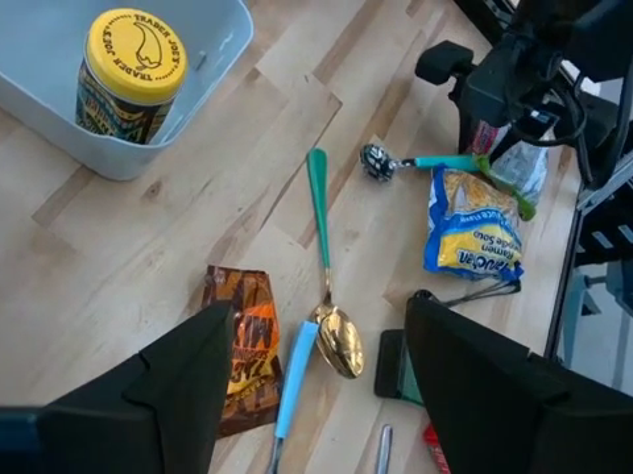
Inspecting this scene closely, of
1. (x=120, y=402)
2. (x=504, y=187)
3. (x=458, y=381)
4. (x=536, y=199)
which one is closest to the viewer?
(x=120, y=402)

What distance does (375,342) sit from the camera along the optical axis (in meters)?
0.385

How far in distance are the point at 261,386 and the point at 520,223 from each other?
1.298 feet

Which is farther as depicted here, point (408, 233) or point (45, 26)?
point (408, 233)

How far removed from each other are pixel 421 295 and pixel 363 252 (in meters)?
0.071

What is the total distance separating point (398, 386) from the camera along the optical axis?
0.353m

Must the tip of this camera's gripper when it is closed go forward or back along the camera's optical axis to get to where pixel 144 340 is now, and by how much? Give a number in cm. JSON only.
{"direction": "forward", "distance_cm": 17.1}

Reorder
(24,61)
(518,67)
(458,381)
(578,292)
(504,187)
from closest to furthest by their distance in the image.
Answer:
(458,381), (24,61), (518,67), (504,187), (578,292)

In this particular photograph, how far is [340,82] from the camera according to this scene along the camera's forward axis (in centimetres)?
43.6

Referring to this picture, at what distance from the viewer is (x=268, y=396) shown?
1.038 ft

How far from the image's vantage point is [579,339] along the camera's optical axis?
6.781 ft

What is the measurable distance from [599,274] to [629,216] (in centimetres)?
135.3

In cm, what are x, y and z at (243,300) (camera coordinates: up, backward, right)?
(-4.4, -29.0, -5.1)

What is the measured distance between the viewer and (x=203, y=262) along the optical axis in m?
0.316

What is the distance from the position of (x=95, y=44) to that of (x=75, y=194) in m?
0.119

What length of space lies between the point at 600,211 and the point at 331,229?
57.7cm

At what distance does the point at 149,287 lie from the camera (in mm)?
290

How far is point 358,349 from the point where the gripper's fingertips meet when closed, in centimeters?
24.7

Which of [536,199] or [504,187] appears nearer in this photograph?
[504,187]

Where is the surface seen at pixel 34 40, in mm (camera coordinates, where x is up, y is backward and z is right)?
(138, -282, -197)

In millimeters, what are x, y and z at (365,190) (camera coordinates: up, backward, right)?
(45, -421, 47)

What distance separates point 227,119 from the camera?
0.355 metres

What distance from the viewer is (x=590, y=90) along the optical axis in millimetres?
720

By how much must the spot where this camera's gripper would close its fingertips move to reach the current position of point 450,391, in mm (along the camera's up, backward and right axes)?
(-10, 24, 25)

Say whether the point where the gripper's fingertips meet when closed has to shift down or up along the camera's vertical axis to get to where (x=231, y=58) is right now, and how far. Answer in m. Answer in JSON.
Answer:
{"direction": "up", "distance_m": 0.137}

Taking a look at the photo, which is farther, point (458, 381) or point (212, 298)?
point (212, 298)

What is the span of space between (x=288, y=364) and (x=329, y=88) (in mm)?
265
